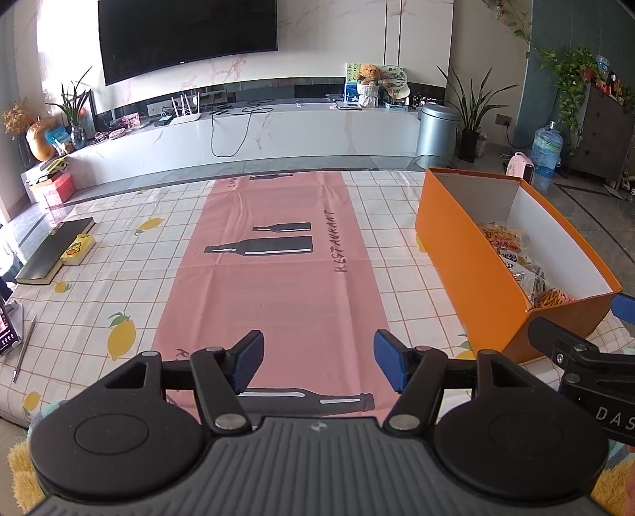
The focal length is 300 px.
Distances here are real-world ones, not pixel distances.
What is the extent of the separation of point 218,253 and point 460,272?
0.357m

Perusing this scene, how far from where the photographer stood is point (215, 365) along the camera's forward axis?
0.285ft

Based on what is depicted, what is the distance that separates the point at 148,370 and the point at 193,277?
0.360 metres

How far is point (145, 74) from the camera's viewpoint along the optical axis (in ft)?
4.685

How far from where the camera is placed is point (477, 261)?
30.8 cm

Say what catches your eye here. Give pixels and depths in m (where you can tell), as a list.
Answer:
- pen [23,349]
- pink runner [278,258]: 0.443 m
- checked tablecloth [119,278]: 0.406 m
- black book [56,250]
- small yellow pack [77,250]: 0.427 m

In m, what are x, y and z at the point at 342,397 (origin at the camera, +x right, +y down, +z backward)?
(0.024, 0.135, -0.280)

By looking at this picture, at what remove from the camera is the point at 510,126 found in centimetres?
193.4

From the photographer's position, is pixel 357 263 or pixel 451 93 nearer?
pixel 357 263

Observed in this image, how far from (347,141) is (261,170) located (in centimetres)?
56.7

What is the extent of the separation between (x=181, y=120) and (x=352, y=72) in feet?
3.738

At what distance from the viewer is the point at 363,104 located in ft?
5.560

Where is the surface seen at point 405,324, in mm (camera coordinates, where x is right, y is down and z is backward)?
(108, 73, -351)

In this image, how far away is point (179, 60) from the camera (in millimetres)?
1368

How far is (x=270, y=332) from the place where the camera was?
34.3 cm

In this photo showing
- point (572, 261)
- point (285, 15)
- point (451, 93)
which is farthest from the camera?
point (451, 93)

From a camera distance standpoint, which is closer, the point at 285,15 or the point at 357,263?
the point at 357,263

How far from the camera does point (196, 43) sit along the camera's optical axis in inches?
51.64
